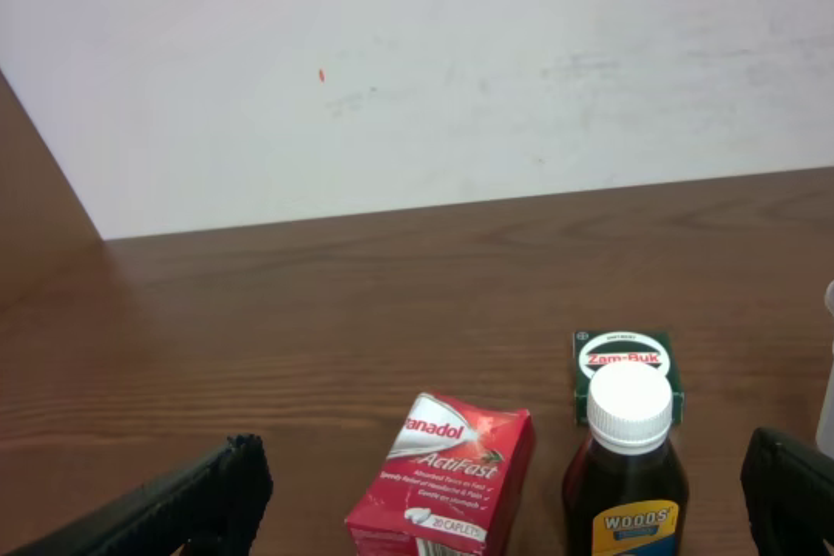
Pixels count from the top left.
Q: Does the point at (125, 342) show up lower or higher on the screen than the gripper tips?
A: higher
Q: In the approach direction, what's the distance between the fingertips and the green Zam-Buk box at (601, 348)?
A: around 20.6 cm
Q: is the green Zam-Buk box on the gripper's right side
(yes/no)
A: yes
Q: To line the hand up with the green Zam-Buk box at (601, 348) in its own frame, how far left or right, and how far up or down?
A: 7.1 cm right, 11.3 cm down
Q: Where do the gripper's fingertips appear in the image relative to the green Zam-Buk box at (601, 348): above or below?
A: below
